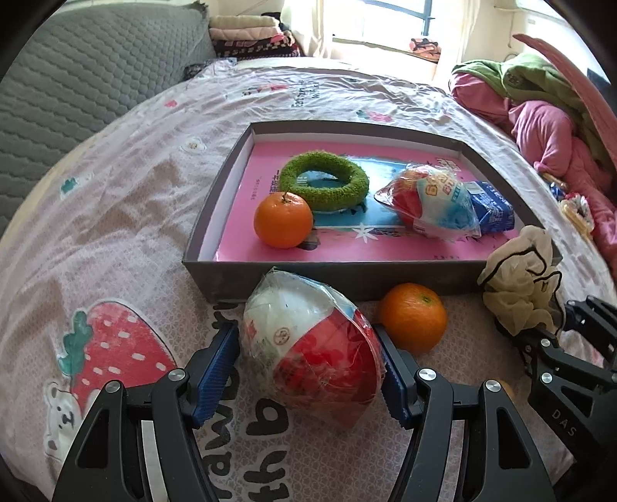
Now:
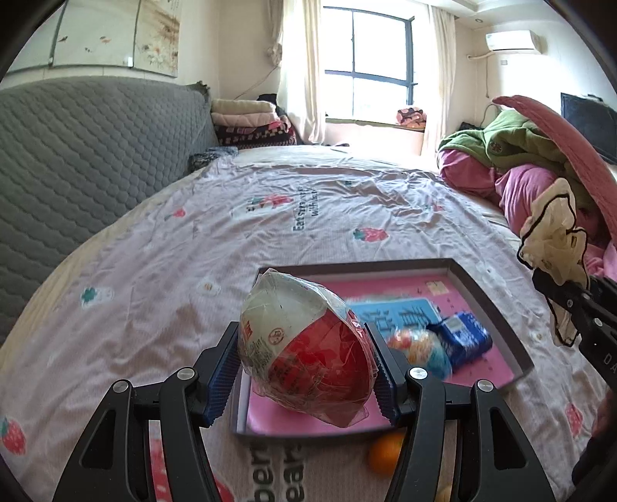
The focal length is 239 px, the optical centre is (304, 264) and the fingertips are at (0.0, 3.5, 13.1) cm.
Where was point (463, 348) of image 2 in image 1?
[486, 210]
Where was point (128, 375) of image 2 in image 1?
[92, 239]
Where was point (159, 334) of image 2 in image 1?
[131, 192]
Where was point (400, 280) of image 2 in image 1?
[408, 151]
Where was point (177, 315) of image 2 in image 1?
[153, 173]
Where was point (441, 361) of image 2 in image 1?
[467, 203]
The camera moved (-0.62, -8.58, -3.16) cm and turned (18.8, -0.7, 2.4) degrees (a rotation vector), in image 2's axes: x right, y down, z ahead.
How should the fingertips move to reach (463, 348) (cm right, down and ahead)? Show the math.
Same point in image 1: (486, 210)
Lens distortion: too large to triangulate
Estimated depth ≈ 19.4 cm
Right of the camera ≈ 16.3 cm
Down from the camera ≈ 8.6 cm
From the fingertips = (right, down, depth) - fingertips = (16.3, 8.6, 19.4) - (0.0, 3.5, 13.1) = (16.3, 5.1, 6.3) cm
If I closed now, would that point be between the fingertips? no
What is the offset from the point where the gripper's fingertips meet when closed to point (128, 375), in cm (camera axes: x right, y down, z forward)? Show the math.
Same point in image 1: (92, 239)
Lens distortion: too large to triangulate
Estimated depth ≈ 19.4 cm
Right of the camera ≈ -19.9 cm
Down from the camera ≈ 12.5 cm
From the fingertips = (right, down, depth) - fingertips = (-19.9, 12.5, 19.4) - (0.0, 3.5, 13.1) = (-19.9, 9.0, 6.3) cm
If I closed now, would that point be between the fingertips? no
